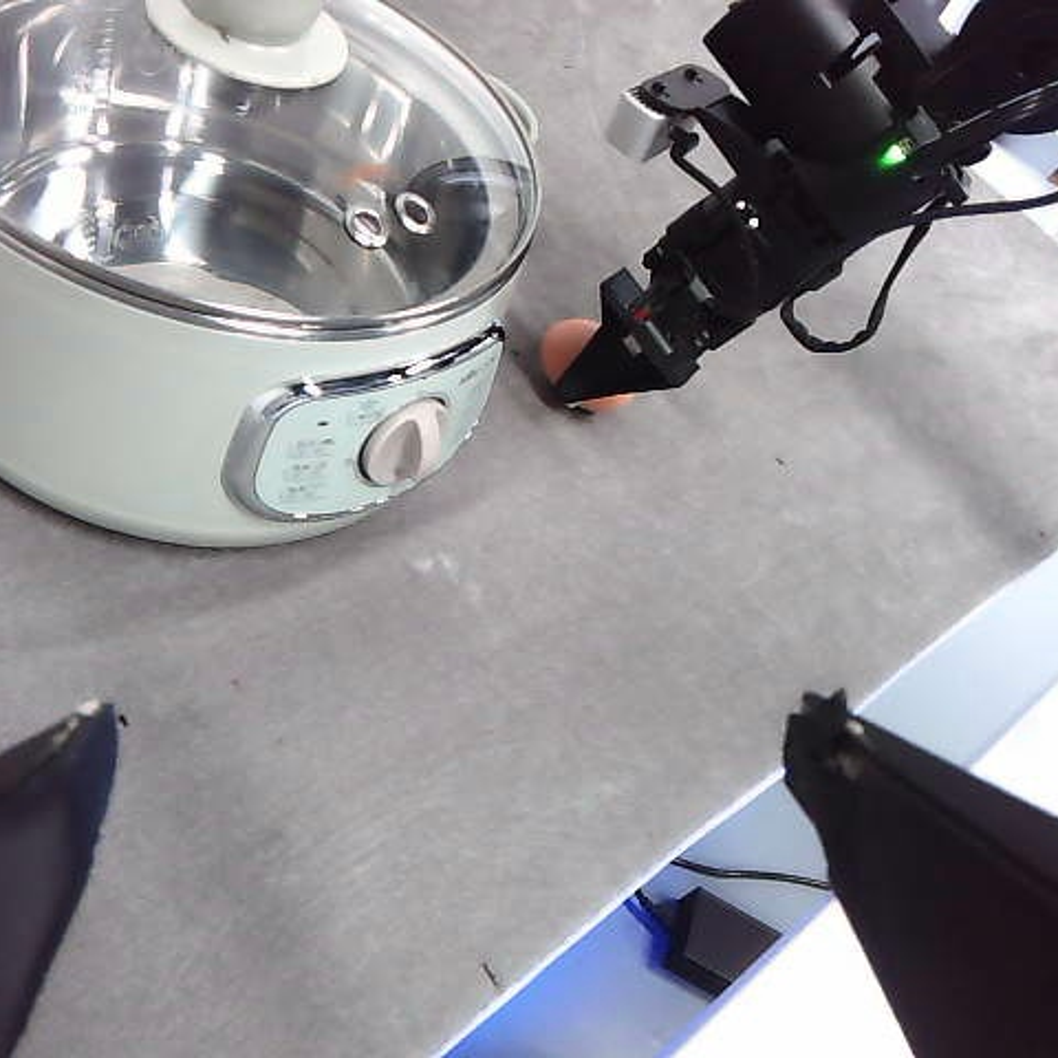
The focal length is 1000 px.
Which direction, left or right, must x grow across the image so that the lid gets a larger x than the knob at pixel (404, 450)?
[a] right
[b] left
Answer: [b]
Sliding the lid straight sideways in the image until it meets the knob, which direction would it travel: right or left?
[a] right
[b] left
Answer: [a]
